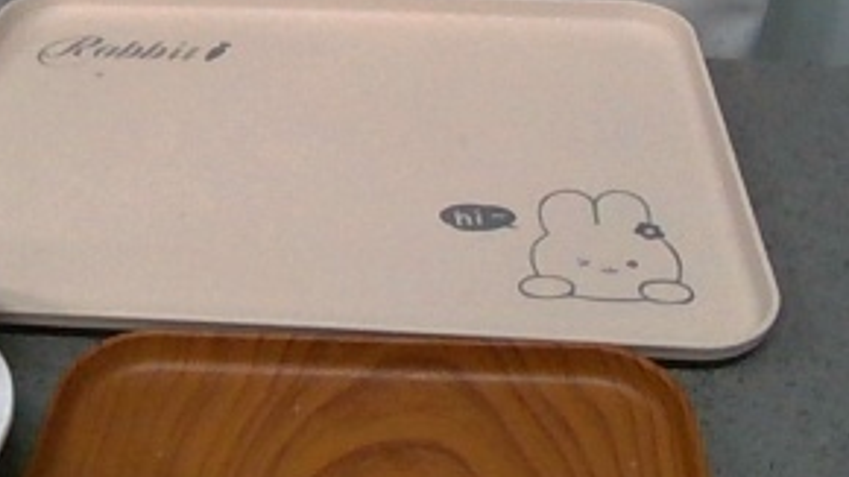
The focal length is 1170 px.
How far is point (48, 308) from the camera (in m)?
0.451
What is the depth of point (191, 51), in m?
0.626
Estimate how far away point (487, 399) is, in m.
0.415
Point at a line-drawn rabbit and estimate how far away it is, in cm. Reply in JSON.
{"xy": [598, 247], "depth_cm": 48.5}
